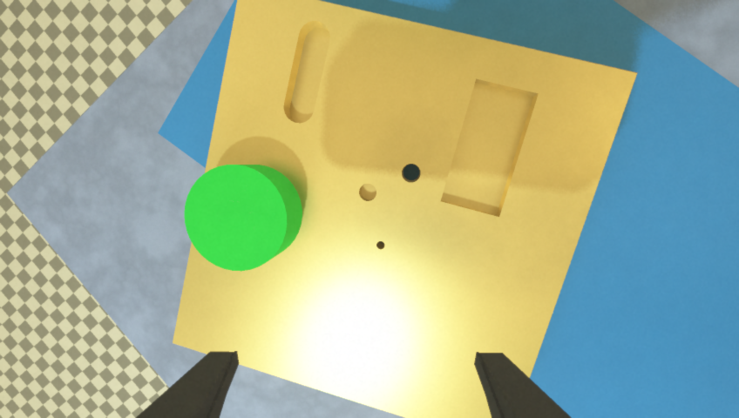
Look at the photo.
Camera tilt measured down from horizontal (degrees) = 80 degrees
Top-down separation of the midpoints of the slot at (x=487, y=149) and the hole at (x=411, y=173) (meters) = 0.042 m
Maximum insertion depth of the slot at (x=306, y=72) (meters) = 0.010 m
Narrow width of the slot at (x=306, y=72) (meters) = 0.017 m
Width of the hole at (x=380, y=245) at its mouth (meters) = 0.005 m
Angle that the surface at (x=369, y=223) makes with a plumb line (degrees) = 90 degrees
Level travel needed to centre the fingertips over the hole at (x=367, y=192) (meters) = 0.043 m
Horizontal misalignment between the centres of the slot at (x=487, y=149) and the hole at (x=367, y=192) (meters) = 0.068 m
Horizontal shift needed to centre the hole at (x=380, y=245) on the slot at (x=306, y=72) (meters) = 0.103 m
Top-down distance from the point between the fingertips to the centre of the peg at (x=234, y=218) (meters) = 0.080 m
